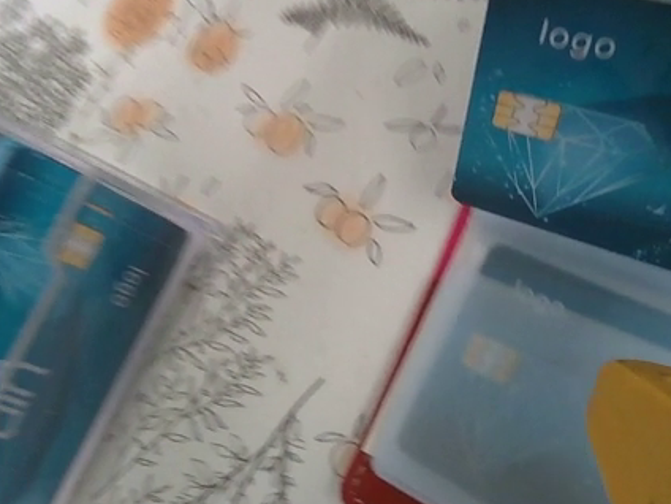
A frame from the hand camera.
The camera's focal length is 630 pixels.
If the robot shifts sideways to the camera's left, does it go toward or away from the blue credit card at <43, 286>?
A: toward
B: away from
A
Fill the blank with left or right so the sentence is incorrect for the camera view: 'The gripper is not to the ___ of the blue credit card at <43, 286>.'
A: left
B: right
B
